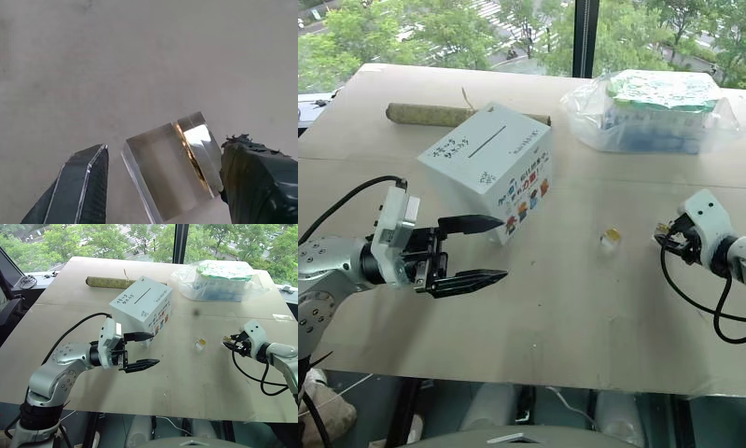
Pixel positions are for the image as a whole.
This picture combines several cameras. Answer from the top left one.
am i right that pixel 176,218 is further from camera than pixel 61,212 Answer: yes
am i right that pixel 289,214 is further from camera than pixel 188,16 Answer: no
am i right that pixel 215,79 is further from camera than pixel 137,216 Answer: yes
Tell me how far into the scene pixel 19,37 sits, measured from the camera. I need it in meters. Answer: 0.152 m
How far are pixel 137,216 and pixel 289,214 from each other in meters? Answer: 0.072 m
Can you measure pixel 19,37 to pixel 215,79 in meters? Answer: 0.090 m
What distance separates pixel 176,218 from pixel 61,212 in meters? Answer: 0.071 m
